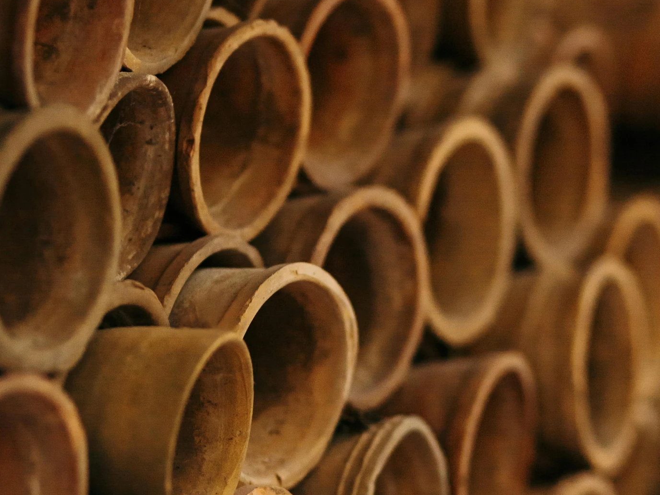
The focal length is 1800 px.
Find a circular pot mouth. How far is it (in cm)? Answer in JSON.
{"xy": [45, 240], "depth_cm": 69.1}
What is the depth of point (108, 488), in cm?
70.0
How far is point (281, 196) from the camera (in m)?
0.840
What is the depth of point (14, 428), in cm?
67.1
